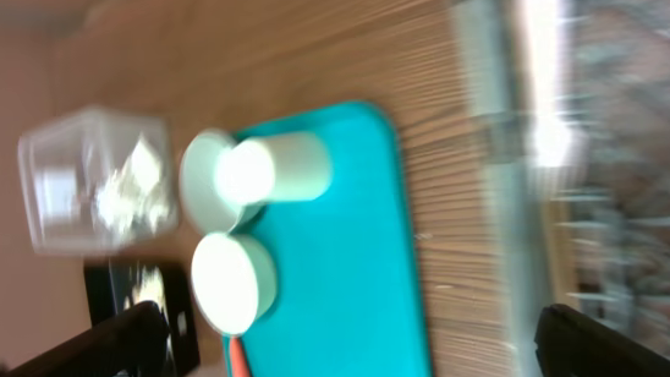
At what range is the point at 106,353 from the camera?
0.247ft

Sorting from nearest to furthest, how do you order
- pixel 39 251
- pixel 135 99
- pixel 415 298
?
pixel 415 298 < pixel 135 99 < pixel 39 251

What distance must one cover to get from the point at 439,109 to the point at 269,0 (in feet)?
0.803

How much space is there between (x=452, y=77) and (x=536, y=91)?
6.9 centimetres

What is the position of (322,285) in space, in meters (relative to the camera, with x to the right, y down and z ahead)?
(-0.014, 0.108, 0.447)

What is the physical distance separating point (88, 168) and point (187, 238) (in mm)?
312

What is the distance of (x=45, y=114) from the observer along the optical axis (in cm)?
82.0

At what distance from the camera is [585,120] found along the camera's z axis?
276 millimetres

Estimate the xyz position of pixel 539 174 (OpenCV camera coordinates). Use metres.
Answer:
(0.159, -0.011, 0.300)

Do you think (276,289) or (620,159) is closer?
(620,159)

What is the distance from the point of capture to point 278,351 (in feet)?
1.658

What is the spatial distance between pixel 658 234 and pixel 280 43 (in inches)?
15.34

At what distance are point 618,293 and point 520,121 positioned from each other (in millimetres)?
143

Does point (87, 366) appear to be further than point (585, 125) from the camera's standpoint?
No

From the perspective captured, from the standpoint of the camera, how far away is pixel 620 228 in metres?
0.271

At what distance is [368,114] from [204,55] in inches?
10.87

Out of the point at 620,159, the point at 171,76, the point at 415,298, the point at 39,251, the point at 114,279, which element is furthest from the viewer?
the point at 39,251

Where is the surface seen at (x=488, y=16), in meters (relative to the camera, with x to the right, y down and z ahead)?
(0.124, -0.138, 0.309)

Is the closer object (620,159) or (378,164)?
(620,159)

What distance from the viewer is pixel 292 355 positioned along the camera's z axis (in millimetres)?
490

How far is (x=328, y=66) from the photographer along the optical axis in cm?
41.1

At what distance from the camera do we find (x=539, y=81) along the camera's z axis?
0.292 meters

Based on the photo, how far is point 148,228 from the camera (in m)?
0.605
